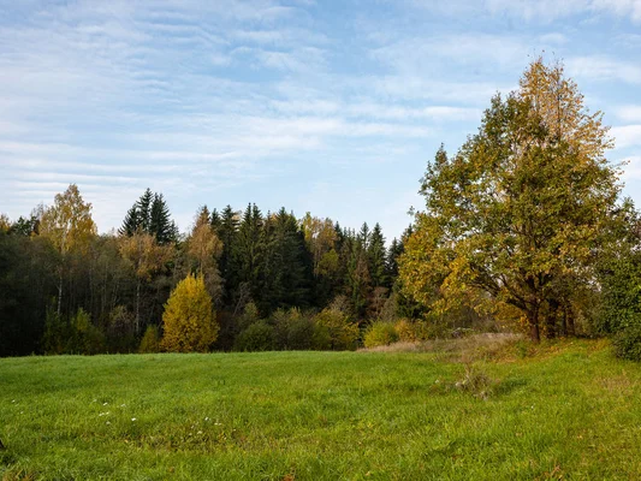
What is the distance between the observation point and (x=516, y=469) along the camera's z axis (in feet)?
18.9

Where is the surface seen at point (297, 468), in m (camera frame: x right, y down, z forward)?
(-0.31, 3.16, 6.41)

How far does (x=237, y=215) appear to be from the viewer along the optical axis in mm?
78689

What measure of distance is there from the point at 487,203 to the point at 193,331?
118 ft

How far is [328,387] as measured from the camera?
1273cm

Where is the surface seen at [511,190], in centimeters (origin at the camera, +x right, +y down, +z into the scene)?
(732, -191, 1753)

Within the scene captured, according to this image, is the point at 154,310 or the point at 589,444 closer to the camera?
the point at 589,444

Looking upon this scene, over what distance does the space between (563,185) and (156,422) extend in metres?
15.2

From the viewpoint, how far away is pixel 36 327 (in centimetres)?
4551

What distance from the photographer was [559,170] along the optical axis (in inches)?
661

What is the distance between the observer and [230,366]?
19.0 meters

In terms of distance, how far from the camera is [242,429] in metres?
8.94

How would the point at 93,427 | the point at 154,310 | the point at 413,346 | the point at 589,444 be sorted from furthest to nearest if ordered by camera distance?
the point at 154,310
the point at 413,346
the point at 93,427
the point at 589,444

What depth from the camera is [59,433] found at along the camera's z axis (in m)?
8.65

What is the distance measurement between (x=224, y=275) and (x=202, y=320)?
755 inches

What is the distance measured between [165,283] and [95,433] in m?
47.6

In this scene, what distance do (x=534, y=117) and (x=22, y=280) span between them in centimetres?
4388

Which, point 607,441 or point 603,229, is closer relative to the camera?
point 607,441

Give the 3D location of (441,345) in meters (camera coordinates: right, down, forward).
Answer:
(6.58, 5.70, 24.89)

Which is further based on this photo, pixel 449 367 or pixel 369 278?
pixel 369 278

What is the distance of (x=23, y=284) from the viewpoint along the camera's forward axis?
42972 millimetres

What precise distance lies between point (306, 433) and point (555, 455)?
14.0 ft

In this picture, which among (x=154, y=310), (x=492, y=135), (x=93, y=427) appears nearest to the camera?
(x=93, y=427)
